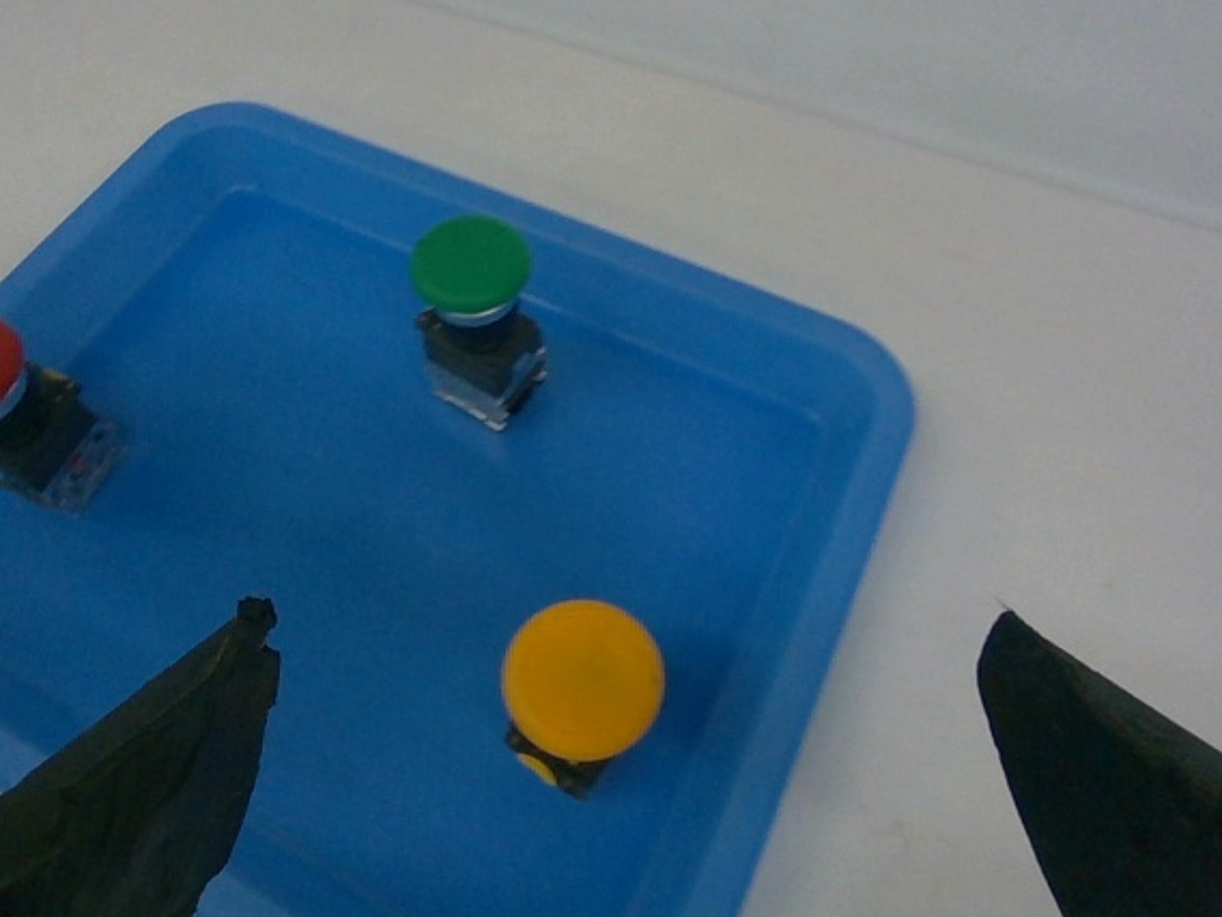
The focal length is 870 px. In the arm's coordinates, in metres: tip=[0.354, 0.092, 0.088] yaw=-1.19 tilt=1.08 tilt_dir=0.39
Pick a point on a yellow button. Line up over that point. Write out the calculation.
Yellow button: pixel (581, 681)
Spot straight below the gripper: (585, 857)
Error right in the image ~ -0.002 m
Error up in the image ~ 0.032 m
Image right, in the arm's axes = (cos(yaw), sin(yaw)) = (cos(-1.19), sin(-1.19)) = (0.372, -0.928)
Image up, in the arm's axes = (-sin(yaw), cos(yaw)) = (0.928, 0.372)
Move = error right * image right + error up * image up = -0.002 * (0.372, -0.928) + 0.032 * (0.928, 0.372) = (0.029, 0.014) m
Target = tip + move = (0.354, 0.092) + (0.029, 0.014) = (0.383, 0.106) m
Length of the move = sqrt(0.029**2 + 0.014**2) = 0.032 m
Lined up to begin with (within 0.02 m)? 0.032 >= 0.02, so no
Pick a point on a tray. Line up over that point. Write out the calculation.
Tray: pixel (278, 539)
Spot straight below the gripper: (585, 857)
Error right in the image ~ -0.113 m
Error up in the image ~ 0.106 m
Image right, in the arm's axes = (cos(yaw), sin(yaw)) = (cos(-1.19), sin(-1.19)) = (0.372, -0.928)
Image up, in the arm's axes = (-sin(yaw), cos(yaw)) = (0.928, 0.372)
Move = error right * image right + error up * image up = -0.113 * (0.372, -0.928) + 0.106 * (0.928, 0.372) = (0.056, 0.144) m
Target = tip + move = (0.354, 0.092) + (0.056, 0.144) = (0.410, 0.236) m
Length of the move = sqrt(0.056**2 + 0.144**2) = 0.155 m
Lined up to begin with (within 0.02 m)? 0.155 >= 0.02, so no
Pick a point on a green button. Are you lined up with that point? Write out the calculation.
Green button: pixel (472, 270)
Spot straight below the gripper: (585, 857)
Error right in the image ~ -0.038 m
Error up in the image ~ 0.166 m
Image right, in the arm's axes = (cos(yaw), sin(yaw)) = (cos(-1.19), sin(-1.19)) = (0.372, -0.928)
Image up, in the arm's axes = (-sin(yaw), cos(yaw)) = (0.928, 0.372)
Move = error right * image right + error up * image up = -0.038 * (0.372, -0.928) + 0.166 * (0.928, 0.372) = (0.140, 0.097) m
Target = tip + move = (0.354, 0.092) + (0.140, 0.097) = (0.494, 0.189) m
Length of the move = sqrt(0.140**2 + 0.097**2) = 0.170 m
Lined up (within 0.02 m)? 0.170 >= 0.02, so no
